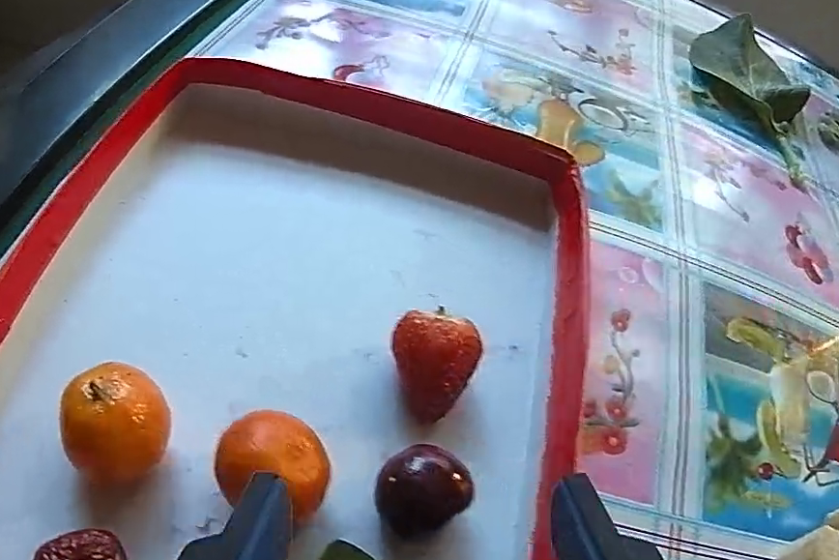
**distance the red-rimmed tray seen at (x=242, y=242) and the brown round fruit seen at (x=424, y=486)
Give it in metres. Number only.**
0.125

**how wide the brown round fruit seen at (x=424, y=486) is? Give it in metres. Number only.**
0.028

